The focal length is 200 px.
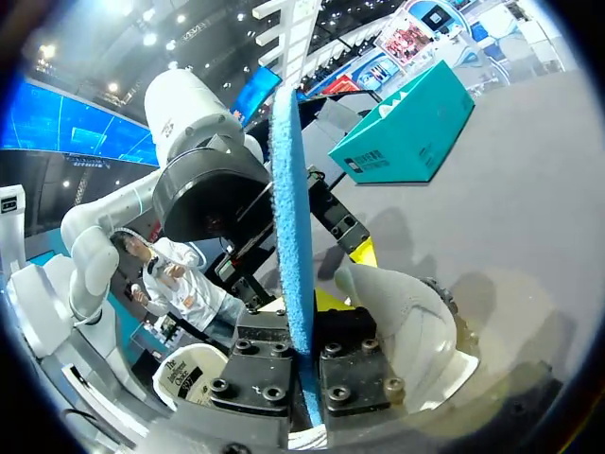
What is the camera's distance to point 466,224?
0.592ft

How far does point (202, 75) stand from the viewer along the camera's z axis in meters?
4.20

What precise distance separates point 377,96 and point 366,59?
16.893 ft

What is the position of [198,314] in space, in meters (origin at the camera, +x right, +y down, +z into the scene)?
(-0.740, 0.657, 1.107)

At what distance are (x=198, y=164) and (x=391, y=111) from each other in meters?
0.30

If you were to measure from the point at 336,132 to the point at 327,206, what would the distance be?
2672 millimetres

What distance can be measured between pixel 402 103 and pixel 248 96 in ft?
23.30

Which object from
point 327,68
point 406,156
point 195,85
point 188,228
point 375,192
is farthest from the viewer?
point 327,68

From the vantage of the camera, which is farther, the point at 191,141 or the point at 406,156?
the point at 406,156

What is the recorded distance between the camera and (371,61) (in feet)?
17.87

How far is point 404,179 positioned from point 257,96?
23.124ft

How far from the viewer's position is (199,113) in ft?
0.51

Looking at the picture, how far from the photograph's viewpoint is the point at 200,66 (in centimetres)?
389.2

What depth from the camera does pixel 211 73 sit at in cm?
435.8

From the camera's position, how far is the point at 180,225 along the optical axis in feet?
0.36

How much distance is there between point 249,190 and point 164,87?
0.660 feet

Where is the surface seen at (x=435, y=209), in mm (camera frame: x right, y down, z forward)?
(188, -12, 250)

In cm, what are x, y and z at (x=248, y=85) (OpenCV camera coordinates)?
(-203.0, -459.4, 565.9)

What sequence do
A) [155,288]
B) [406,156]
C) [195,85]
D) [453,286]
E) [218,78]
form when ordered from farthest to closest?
[218,78] → [155,288] → [406,156] → [195,85] → [453,286]

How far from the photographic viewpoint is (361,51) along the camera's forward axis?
5.66 m

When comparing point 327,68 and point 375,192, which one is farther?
point 327,68

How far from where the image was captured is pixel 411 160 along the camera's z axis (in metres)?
0.31

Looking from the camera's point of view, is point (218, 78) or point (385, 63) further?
point (385, 63)
